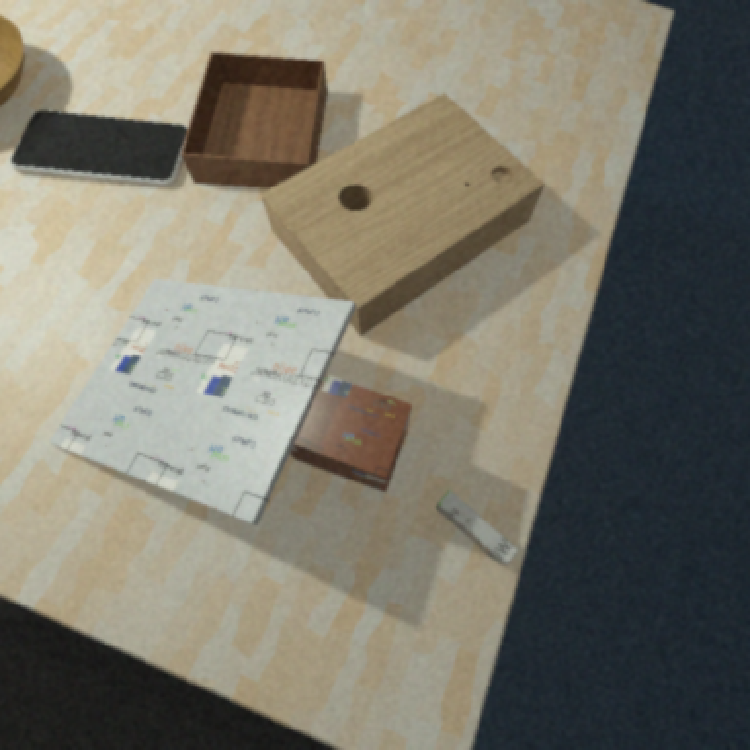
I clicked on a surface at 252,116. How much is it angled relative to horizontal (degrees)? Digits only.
0
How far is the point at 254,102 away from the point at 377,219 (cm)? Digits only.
21.6
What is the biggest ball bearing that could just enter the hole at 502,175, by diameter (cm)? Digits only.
1.8
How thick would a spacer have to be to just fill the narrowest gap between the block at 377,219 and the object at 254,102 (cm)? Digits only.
1.6
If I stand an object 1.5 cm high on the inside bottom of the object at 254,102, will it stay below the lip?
Yes
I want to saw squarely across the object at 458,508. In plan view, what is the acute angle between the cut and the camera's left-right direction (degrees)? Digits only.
44
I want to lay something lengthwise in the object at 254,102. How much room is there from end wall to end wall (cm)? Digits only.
12.3
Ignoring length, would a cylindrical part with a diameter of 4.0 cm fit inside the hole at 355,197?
No
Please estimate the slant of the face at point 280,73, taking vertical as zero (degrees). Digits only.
0
